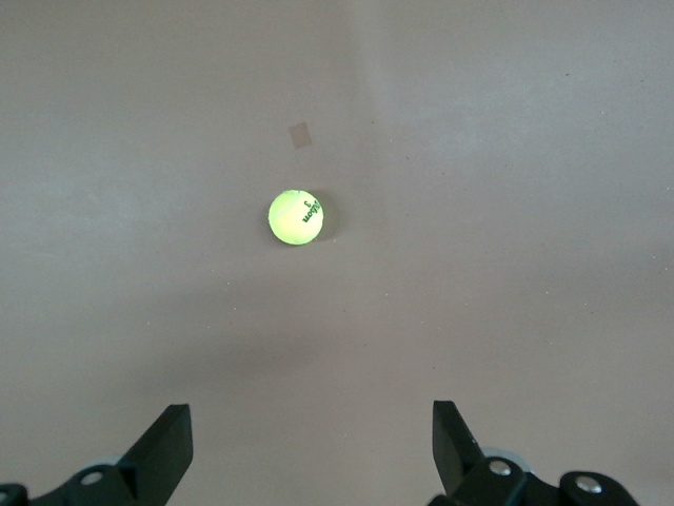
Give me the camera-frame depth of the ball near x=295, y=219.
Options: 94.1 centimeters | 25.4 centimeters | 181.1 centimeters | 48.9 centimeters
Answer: 48.9 centimeters
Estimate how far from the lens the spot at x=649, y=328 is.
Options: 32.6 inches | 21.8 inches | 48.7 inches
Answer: 21.8 inches
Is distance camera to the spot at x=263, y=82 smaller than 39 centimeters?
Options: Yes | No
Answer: No
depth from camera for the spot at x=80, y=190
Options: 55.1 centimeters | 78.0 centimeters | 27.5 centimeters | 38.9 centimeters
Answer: 55.1 centimeters
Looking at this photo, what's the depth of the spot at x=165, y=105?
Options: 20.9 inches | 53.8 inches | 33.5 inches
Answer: 20.9 inches
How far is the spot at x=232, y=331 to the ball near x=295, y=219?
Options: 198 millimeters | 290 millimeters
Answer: 198 millimeters
